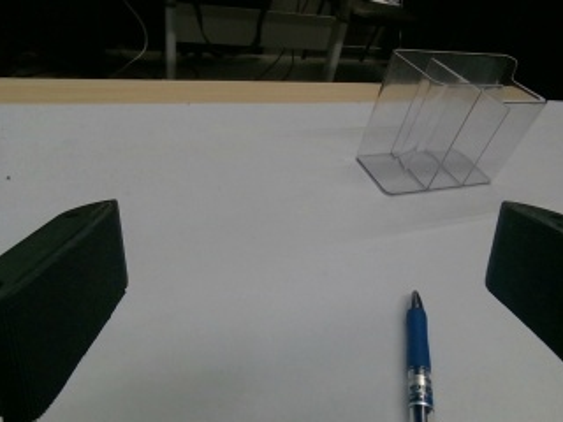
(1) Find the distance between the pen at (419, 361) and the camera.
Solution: About 20.1 cm.
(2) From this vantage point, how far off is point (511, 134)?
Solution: About 31.2 cm.
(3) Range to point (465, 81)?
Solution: About 28.4 cm.
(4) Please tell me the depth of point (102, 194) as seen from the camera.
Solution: About 26.8 cm.
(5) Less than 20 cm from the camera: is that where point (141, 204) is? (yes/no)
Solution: No.
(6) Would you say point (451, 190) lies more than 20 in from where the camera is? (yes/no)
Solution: No.
